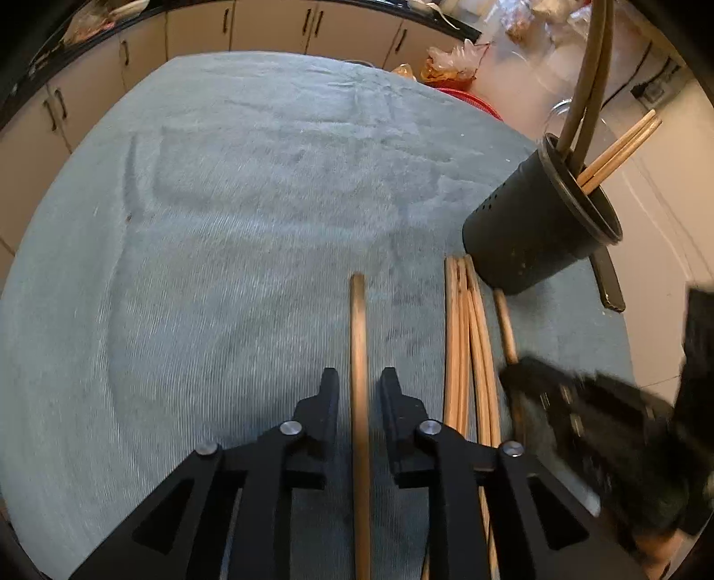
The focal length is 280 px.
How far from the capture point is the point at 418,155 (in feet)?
0.704

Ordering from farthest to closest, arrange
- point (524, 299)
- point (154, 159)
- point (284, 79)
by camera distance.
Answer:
point (284, 79)
point (524, 299)
point (154, 159)

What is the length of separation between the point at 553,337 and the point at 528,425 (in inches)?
3.30

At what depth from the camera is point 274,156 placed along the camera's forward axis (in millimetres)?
167

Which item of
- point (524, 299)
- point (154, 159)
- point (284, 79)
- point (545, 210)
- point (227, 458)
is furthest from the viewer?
point (284, 79)

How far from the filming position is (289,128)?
183 mm

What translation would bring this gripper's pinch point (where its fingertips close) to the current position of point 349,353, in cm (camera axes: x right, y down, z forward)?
(-0.3, -1.2, 0.4)

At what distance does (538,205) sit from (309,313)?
5.47 inches

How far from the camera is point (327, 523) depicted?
101 millimetres

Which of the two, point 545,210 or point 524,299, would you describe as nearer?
point 545,210

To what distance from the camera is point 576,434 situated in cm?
7.7

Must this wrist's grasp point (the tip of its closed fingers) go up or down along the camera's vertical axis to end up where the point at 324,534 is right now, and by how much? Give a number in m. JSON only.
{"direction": "down", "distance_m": 0.075}

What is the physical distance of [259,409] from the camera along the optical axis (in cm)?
11.3

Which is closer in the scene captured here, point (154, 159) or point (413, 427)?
point (413, 427)

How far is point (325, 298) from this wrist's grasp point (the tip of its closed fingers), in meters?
0.044

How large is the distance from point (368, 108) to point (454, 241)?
0.558ft

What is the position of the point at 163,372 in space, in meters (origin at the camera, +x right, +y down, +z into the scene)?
(-0.092, 0.031, 0.103)

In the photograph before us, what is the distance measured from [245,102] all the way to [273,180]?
11.8 cm

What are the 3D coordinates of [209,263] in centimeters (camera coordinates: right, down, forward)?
(-7.8, -2.3, 12.9)

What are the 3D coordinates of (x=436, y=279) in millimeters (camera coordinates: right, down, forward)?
(50, -17, 168)

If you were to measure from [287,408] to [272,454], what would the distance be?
51 mm

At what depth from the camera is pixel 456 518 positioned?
1.72 inches

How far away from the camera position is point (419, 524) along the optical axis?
0.110 meters

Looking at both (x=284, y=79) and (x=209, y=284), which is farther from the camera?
(x=284, y=79)

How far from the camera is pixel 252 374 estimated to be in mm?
117

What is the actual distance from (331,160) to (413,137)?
0.339ft

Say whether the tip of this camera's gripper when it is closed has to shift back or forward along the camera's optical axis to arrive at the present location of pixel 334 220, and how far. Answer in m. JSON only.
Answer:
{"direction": "forward", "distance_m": 0.030}
